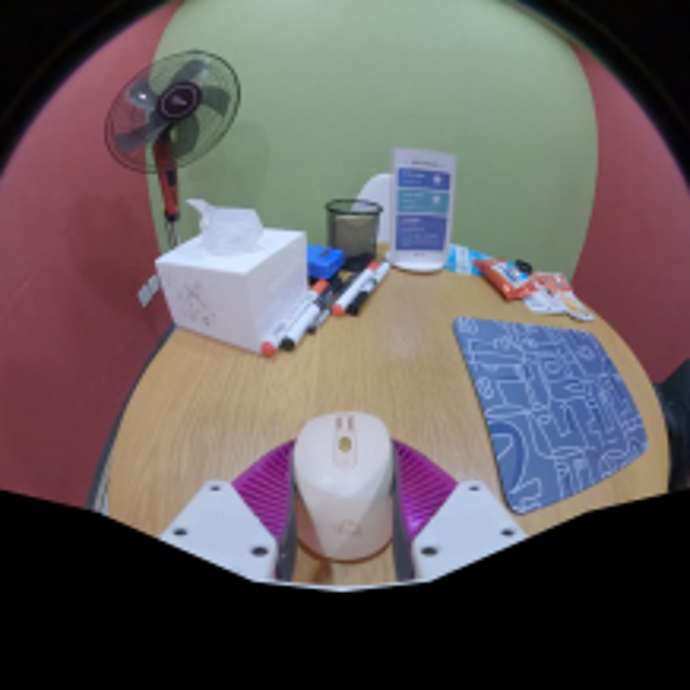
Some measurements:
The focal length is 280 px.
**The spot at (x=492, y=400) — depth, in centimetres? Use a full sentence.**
The estimated depth of the spot at (x=492, y=400) from the camera is 23.6 cm.

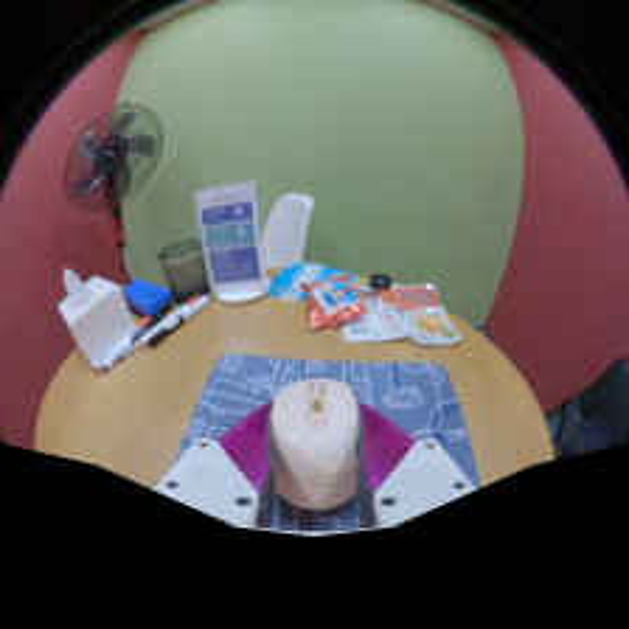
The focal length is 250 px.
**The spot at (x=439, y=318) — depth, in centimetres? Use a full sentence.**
The estimated depth of the spot at (x=439, y=318) from the camera is 37.7 cm.

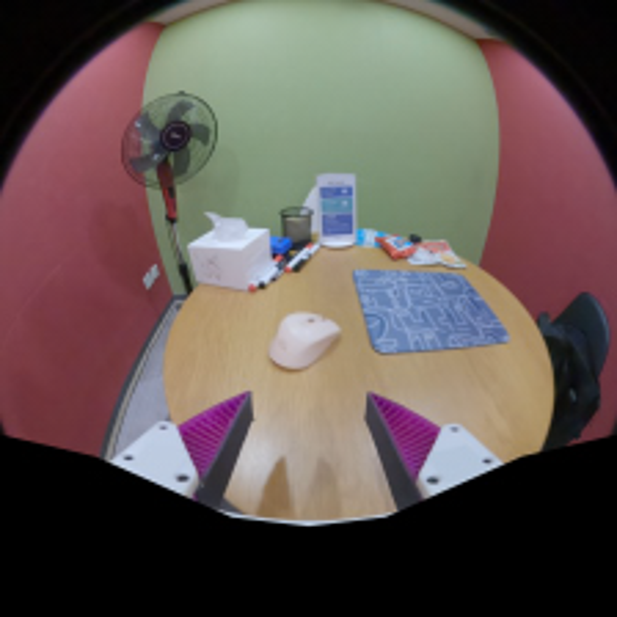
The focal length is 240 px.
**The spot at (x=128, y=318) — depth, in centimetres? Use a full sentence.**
The estimated depth of the spot at (x=128, y=318) from the camera is 109.2 cm.

